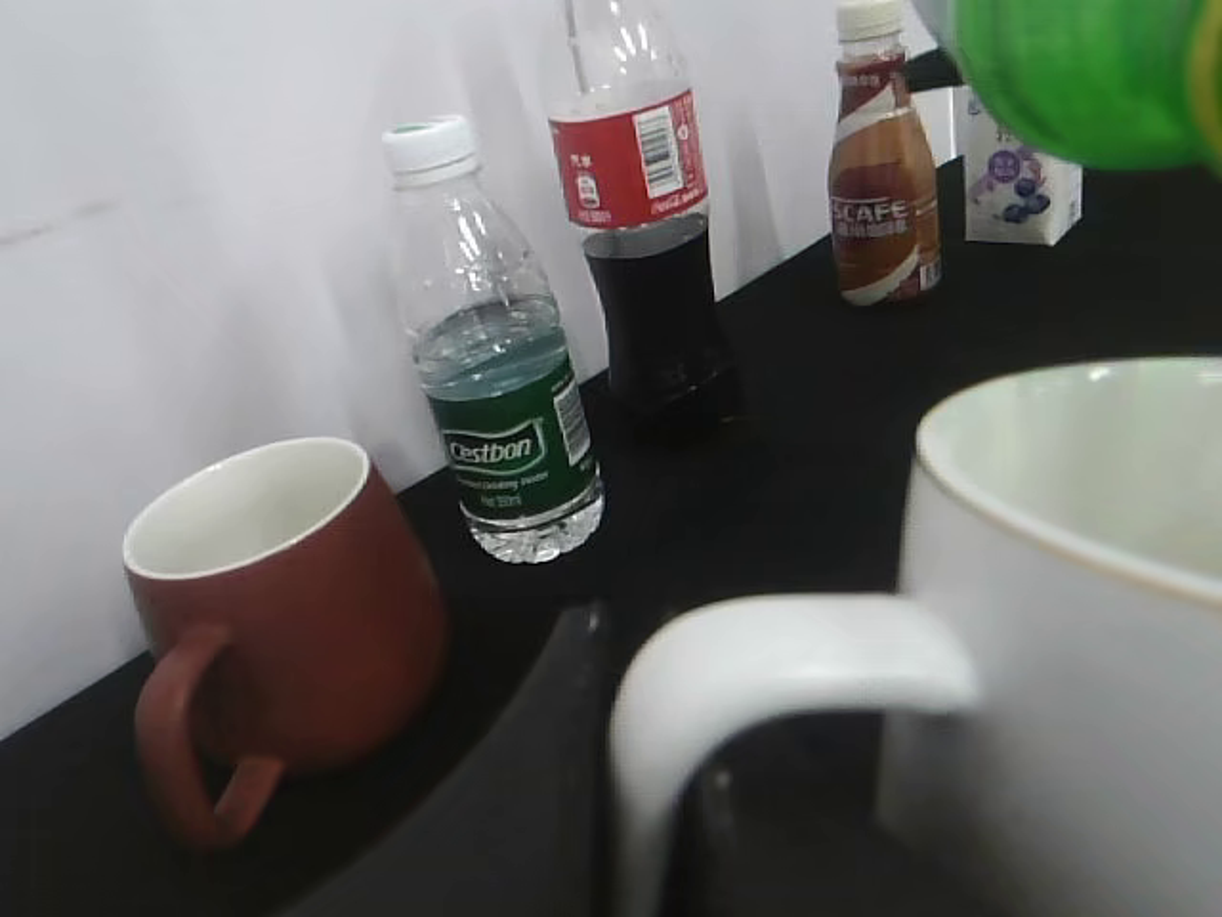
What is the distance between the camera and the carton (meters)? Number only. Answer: 0.502
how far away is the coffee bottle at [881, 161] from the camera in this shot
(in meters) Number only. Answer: 0.454
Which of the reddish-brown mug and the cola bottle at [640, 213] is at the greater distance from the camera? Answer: cola bottle
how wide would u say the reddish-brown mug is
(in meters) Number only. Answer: 0.084
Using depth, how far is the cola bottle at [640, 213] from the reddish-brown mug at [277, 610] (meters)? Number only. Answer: 0.194
